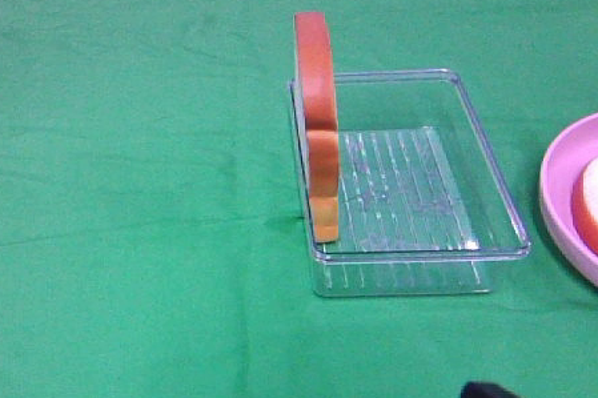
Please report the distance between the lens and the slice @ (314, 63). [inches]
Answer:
16
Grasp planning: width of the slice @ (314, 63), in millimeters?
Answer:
21
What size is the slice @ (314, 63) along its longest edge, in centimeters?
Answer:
15
